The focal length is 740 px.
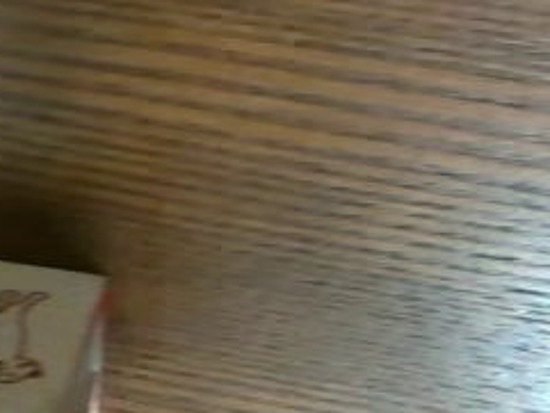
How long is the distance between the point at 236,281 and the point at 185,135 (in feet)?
0.070

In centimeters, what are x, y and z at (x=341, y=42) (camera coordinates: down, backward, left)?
(-1.8, -8.6, -0.7)

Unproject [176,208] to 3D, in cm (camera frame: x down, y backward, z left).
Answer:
(0.0, -9.5, 1.3)

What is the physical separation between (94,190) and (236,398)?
38mm

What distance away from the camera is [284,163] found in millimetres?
92

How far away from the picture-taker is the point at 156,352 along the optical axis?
105 mm

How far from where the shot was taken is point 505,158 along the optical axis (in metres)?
0.092

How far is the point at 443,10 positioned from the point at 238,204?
0.032m

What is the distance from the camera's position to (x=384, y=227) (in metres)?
0.096

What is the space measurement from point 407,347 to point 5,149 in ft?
0.195

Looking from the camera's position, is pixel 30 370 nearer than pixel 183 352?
Yes

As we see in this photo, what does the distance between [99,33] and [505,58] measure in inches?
1.76

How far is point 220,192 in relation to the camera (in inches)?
3.69

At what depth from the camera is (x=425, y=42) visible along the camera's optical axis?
8.6 cm

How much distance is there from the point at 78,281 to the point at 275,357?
0.098 ft

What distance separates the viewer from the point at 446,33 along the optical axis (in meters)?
0.086

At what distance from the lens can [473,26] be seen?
0.279 ft

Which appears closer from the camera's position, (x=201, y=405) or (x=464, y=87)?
(x=464, y=87)

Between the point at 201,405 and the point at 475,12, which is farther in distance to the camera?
the point at 201,405

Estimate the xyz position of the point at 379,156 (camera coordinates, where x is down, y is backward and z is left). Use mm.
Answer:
(-6, -91, -12)

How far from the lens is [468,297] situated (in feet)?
0.329
